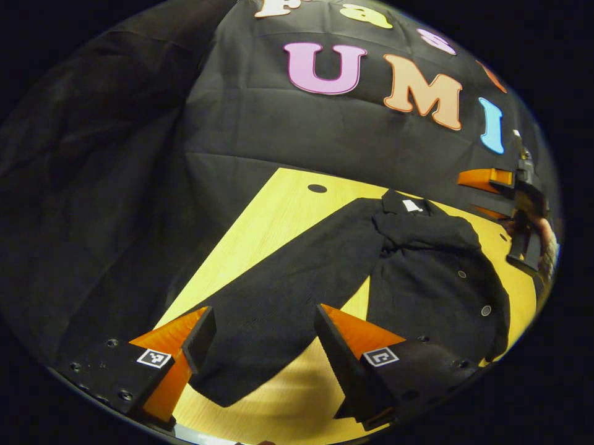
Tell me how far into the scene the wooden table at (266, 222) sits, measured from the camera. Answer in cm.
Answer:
Approximately 30.8 centimetres.
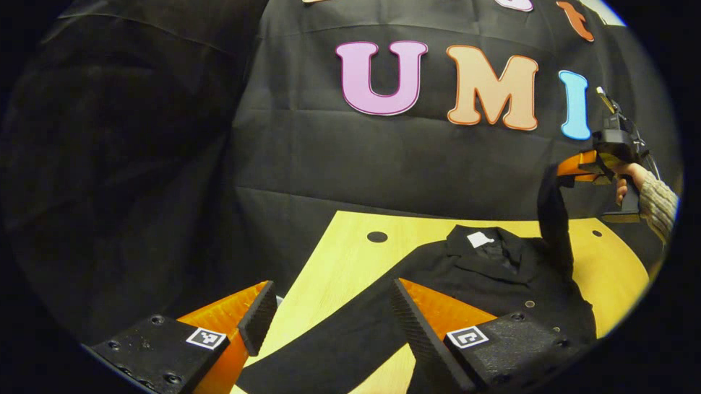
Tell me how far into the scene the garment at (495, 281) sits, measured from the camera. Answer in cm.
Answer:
Approximately 34.1 centimetres.
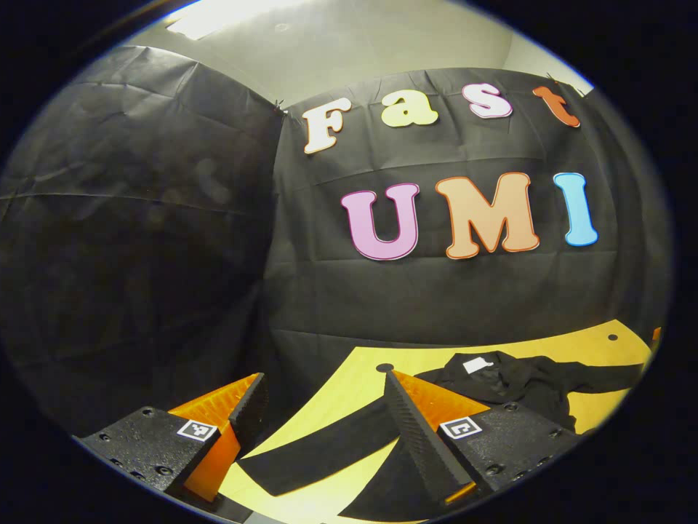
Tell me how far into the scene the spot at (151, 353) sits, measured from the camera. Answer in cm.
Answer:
Approximately 36.4 centimetres.
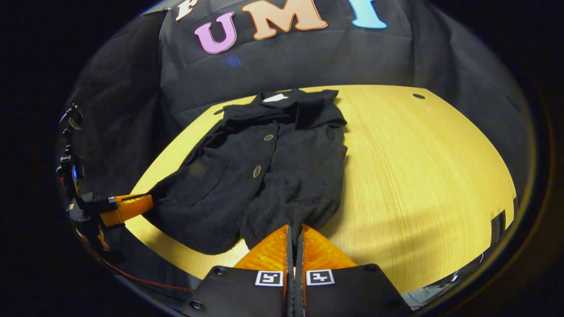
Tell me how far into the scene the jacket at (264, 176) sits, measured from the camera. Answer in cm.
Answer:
Approximately 23.7 centimetres.
